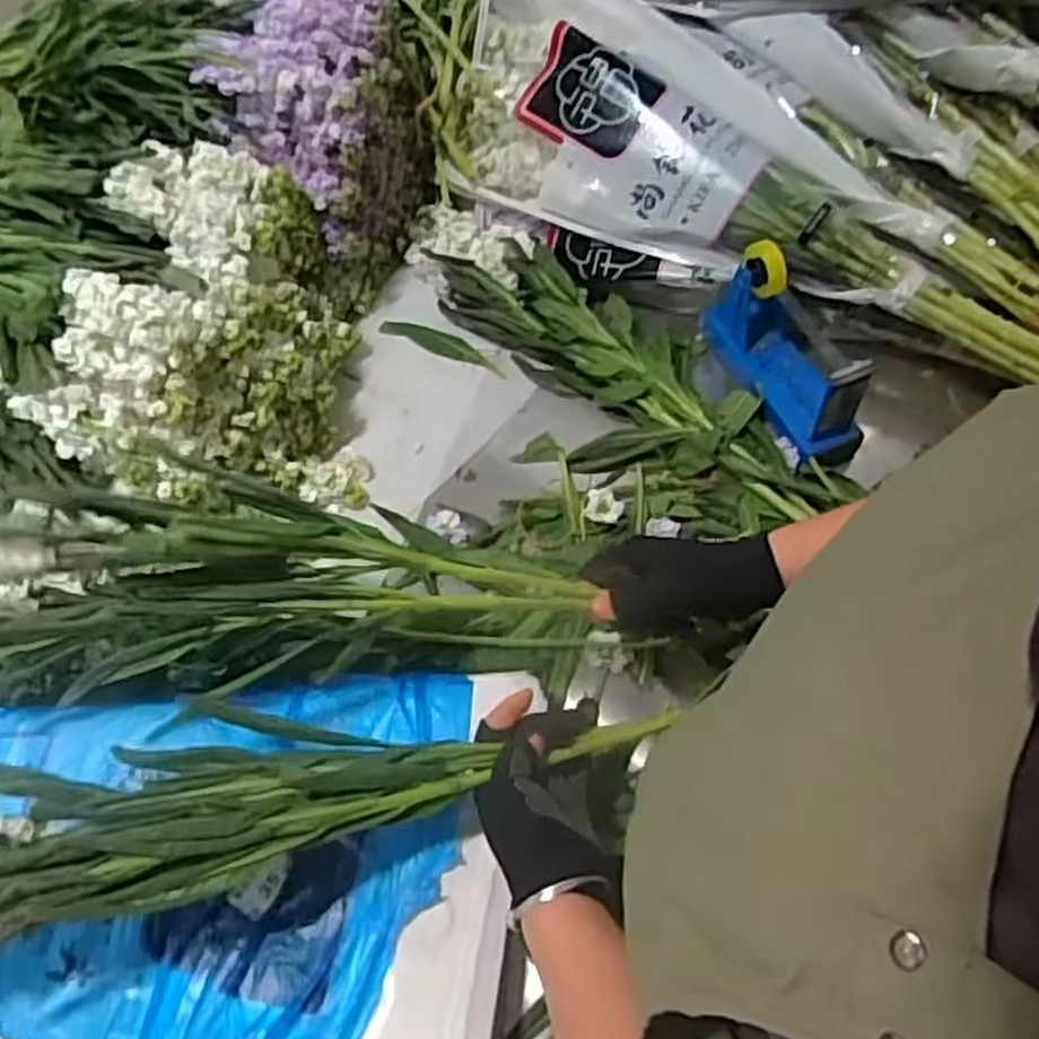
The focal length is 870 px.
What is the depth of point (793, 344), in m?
0.78
